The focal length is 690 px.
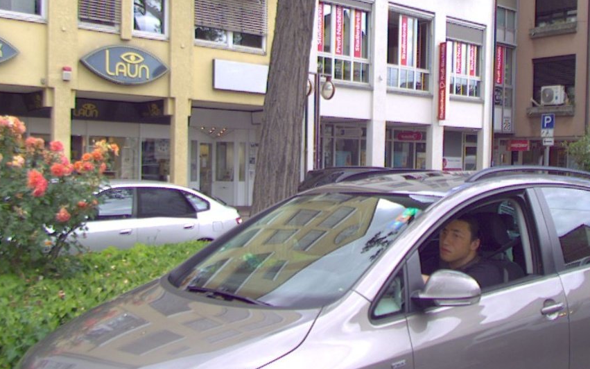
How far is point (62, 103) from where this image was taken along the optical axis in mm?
17125

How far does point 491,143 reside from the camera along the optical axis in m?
27.6

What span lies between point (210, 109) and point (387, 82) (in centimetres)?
812

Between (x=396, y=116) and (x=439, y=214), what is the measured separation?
21.7m

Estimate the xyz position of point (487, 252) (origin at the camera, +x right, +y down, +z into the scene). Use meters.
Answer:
(1.01, 0.34, 3.56)

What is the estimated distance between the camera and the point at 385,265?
4360 millimetres

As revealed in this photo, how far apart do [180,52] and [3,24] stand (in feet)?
14.7

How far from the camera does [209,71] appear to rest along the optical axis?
1968cm

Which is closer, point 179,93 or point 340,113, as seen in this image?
point 179,93

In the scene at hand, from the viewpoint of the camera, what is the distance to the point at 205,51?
19.6 m

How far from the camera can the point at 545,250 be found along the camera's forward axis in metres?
3.39

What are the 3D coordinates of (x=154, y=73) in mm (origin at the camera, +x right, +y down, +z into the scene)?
(-3687, -2855, 18532)

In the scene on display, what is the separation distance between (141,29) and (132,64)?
102 cm

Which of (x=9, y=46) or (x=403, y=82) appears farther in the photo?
(x=403, y=82)

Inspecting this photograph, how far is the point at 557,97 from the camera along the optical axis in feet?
94.8

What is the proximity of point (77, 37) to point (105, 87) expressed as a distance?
135 centimetres

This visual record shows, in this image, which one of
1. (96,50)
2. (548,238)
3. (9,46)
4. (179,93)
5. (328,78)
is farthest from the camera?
(328,78)

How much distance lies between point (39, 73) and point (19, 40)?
833 millimetres

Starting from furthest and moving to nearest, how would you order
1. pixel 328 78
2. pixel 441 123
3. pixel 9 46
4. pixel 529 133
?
pixel 529 133 > pixel 441 123 > pixel 328 78 > pixel 9 46

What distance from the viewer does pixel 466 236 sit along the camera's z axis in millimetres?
3521

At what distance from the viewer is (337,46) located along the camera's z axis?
2268cm

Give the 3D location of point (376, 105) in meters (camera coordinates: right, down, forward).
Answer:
(2.86, -2.62, 23.59)

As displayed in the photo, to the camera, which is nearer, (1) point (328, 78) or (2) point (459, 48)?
(1) point (328, 78)
